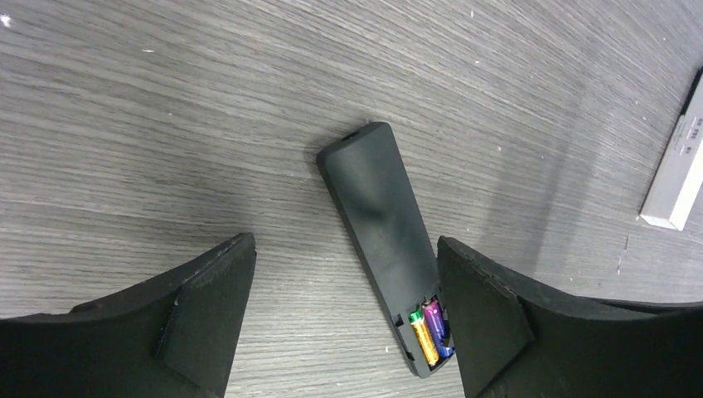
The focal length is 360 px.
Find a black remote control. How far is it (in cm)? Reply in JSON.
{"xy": [375, 211], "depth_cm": 16.8}
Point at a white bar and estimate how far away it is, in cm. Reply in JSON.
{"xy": [676, 178], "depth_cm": 31.3}
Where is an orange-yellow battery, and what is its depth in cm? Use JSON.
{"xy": [422, 337], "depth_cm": 19.8}
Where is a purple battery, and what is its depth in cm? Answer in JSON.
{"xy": [435, 318], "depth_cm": 20.0}
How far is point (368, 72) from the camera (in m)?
0.167
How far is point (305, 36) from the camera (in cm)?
14.9
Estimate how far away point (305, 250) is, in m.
0.168
